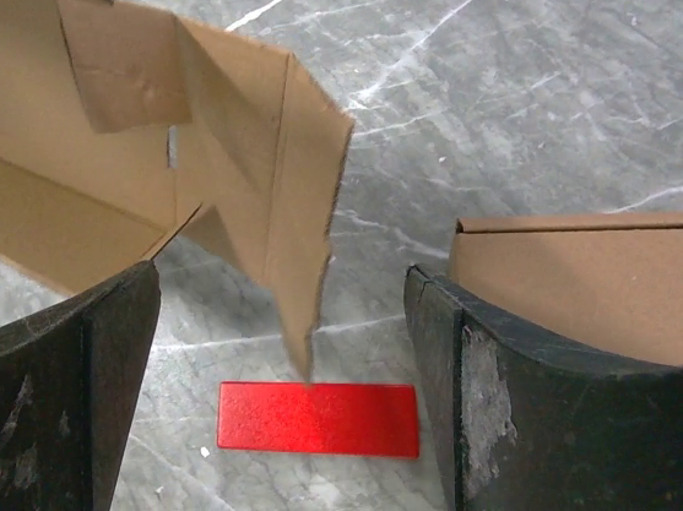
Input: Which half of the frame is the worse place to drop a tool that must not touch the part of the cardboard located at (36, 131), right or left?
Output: left
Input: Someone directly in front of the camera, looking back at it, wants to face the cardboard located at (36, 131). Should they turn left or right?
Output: right
